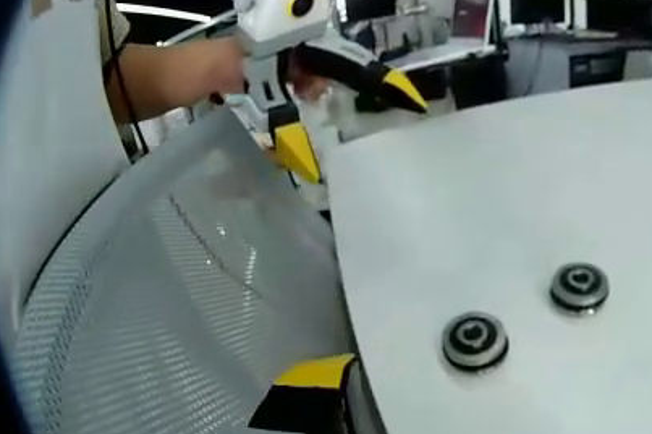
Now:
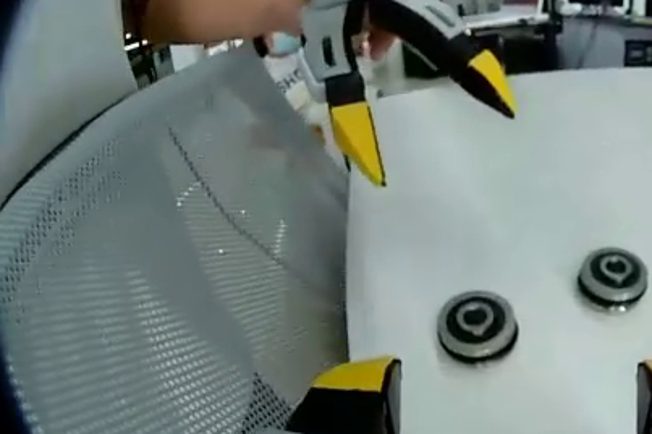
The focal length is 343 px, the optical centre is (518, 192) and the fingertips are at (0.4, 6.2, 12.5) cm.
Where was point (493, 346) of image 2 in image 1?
[489, 355]
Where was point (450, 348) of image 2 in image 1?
[454, 360]
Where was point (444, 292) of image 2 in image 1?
[443, 316]
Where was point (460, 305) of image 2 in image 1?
[459, 325]
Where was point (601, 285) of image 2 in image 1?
[570, 294]
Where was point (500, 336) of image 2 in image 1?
[494, 346]
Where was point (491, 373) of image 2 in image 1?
[489, 379]
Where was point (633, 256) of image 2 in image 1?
[595, 268]
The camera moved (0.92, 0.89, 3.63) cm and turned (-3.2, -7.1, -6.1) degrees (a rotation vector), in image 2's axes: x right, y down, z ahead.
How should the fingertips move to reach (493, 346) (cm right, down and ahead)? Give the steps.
Match in image 1: (489, 355)
Lens distortion: too large to triangulate
Depth by eye: about 16.0 cm
Right of the camera: about -1.3 cm
Down from the camera: about 7.8 cm
From the fingertips = (right, down, depth) - fingertips = (-1.3, 7.8, 16.0) - (0.4, 6.2, 12.5) = (-1.7, 1.6, 3.5) cm
Between the fingers? no
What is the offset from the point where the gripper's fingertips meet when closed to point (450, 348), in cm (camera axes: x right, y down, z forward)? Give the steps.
Match in image 1: (454, 360)
Lens distortion: too large to triangulate
Depth by eye: about 16.0 cm
Right of the camera: about -3.5 cm
Down from the camera: about 8.0 cm
From the fingertips = (right, down, depth) - fingertips = (-3.5, 8.0, 16.0) - (0.4, 6.2, 12.5) = (-3.9, 1.8, 3.5) cm
Between the fingers? no
